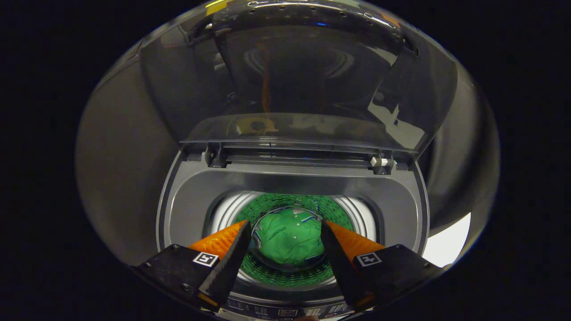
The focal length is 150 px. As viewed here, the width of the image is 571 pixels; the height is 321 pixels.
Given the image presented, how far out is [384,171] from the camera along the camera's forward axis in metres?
0.17

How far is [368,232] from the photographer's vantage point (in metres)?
0.19

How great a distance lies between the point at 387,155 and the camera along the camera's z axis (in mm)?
164

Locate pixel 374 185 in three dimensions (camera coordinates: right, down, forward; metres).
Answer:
(0.120, 0.030, 0.182)

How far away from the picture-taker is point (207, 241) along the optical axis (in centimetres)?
9.2

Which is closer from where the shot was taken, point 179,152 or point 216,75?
point 216,75

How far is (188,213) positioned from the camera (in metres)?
0.17

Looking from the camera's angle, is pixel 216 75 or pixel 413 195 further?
pixel 413 195

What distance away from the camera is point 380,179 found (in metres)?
0.17

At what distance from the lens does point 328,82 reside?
106mm

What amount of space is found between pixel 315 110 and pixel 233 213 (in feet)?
0.67

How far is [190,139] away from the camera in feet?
0.58

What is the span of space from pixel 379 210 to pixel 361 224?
1.60 inches

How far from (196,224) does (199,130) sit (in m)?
0.17

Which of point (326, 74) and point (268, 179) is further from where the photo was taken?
point (268, 179)

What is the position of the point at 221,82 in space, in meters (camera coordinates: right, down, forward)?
(-0.066, -0.094, 0.107)

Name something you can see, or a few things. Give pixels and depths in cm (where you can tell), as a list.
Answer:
- control panel [285,310]
- round drum [357,211]: 21.6 cm
- see-through lid [303,76]
- washing machine [292,178]: 18.4 cm
- green clothes [287,243]

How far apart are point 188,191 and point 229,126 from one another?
0.419 ft
